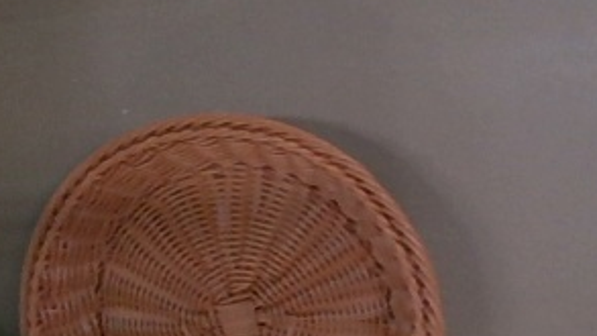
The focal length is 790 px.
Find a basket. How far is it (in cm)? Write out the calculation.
Pixel: (233, 316)
Edges: (23, 323), (443, 323)
Apparent size = 443 − 23 = 420 px
Physical size ≈ 29.0 cm
Distance = focal length × physical size ÷ apparent size = 790 × 29.0 ÷ 420 = 54.5 cm
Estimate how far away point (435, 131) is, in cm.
53.2
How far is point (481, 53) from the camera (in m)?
0.516
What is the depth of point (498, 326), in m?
0.555
